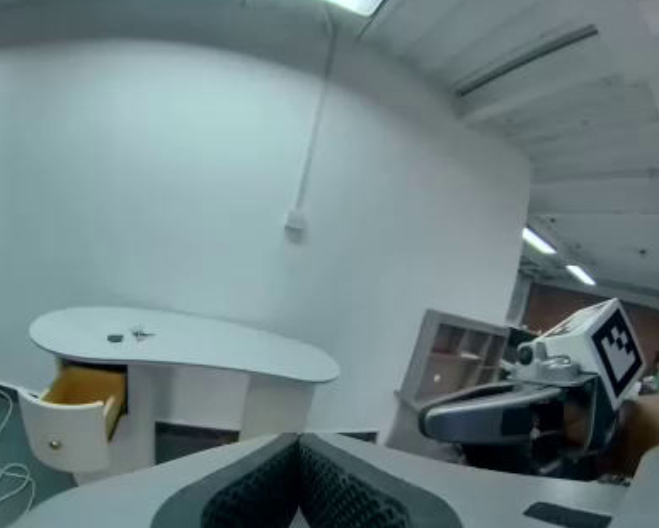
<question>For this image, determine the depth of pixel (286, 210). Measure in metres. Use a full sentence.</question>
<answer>Measured from the camera, pixel (286, 210) is 1.328 metres away.</answer>
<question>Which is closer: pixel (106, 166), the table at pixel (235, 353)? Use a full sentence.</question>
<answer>Checking pixel (106, 166) against the table at pixel (235, 353), the one with less depth is the table at pixel (235, 353).</answer>
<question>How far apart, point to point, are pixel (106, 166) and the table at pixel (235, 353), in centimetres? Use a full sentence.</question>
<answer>The distance from pixel (106, 166) to the table at pixel (235, 353) is 114.6 centimetres.</answer>
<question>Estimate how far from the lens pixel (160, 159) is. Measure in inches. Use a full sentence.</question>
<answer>The depth of pixel (160, 159) is 43.1 inches.</answer>
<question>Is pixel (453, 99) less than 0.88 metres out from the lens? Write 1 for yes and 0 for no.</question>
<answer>0</answer>
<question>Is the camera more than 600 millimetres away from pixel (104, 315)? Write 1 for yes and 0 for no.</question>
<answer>1</answer>
